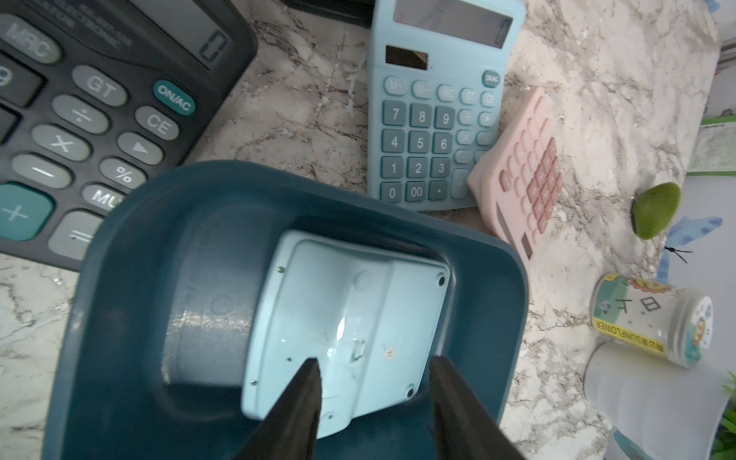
foreground pick, the spot at pixel [361, 311] vs the spot at pixel [94, 51] = the spot at pixel [94, 51]
distant one of the spot at pixel [533, 426], the spot at pixel [201, 313] = the spot at pixel [533, 426]
distance camera to the spot at pixel [356, 325] = 16.1 cm
